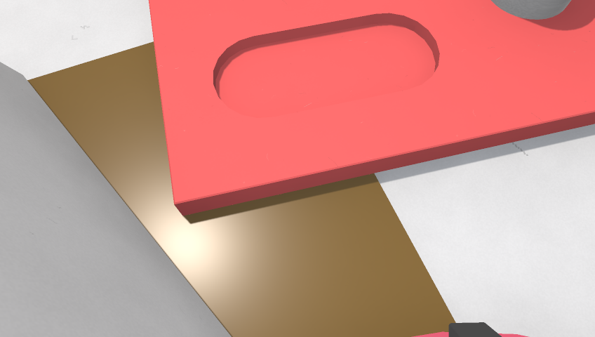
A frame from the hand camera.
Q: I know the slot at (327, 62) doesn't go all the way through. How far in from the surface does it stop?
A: 0.006 meters.
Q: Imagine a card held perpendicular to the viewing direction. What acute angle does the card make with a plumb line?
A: 65°.
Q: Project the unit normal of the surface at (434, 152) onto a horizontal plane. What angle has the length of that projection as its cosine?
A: 0°.
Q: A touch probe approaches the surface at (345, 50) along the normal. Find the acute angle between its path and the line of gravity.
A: 0°.
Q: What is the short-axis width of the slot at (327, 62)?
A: 0.042 meters.
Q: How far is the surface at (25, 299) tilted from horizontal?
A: 75°.
